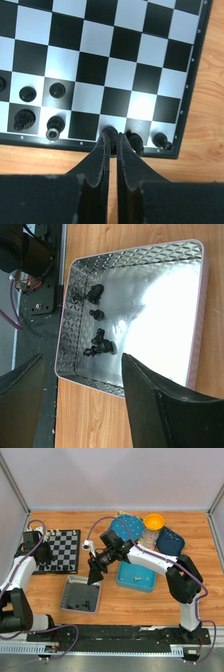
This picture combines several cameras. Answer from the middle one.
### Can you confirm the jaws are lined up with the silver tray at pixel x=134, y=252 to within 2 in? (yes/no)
no

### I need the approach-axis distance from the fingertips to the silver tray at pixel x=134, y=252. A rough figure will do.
About 15 cm along the axis.

